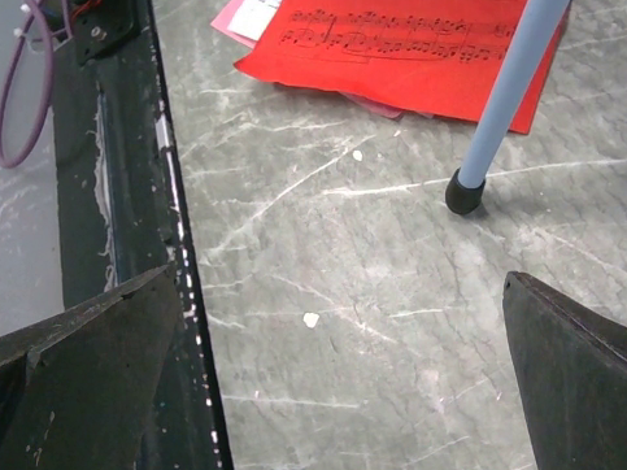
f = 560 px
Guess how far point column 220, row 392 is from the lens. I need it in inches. About 14.0 inches
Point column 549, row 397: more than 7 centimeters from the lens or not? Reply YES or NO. YES
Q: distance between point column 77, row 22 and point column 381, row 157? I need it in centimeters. About 37.2 centimeters
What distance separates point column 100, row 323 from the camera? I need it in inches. About 4.4 inches
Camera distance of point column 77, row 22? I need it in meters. About 0.552 meters
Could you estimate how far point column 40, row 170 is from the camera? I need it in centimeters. About 51.6 centimeters
